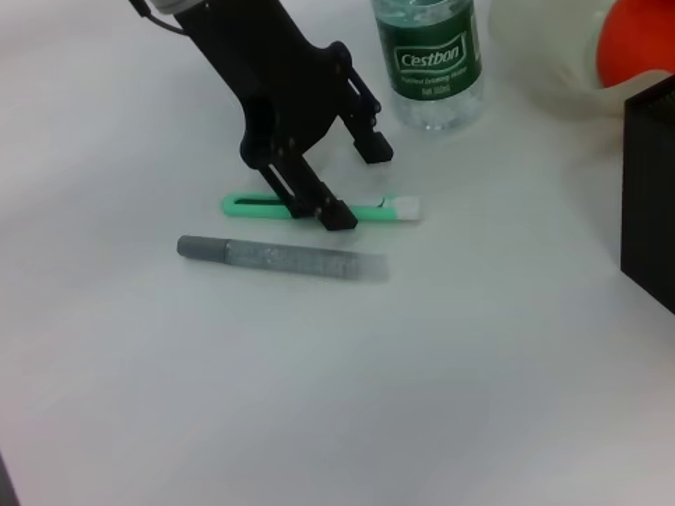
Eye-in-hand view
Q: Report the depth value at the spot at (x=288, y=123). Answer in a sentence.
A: The camera's distance to the spot at (x=288, y=123) comes out to 0.440 m.
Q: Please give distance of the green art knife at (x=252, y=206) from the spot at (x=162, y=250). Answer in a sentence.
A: Measured point to point, the green art knife at (x=252, y=206) and the spot at (x=162, y=250) are 0.060 m apart.
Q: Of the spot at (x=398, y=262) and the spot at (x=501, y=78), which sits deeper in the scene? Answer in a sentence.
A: Of the two, the spot at (x=398, y=262) and the spot at (x=501, y=78), the farther is the spot at (x=501, y=78).
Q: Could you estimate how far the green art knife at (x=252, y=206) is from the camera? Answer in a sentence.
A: From where the picture was taken, the green art knife at (x=252, y=206) is about 0.519 m away.
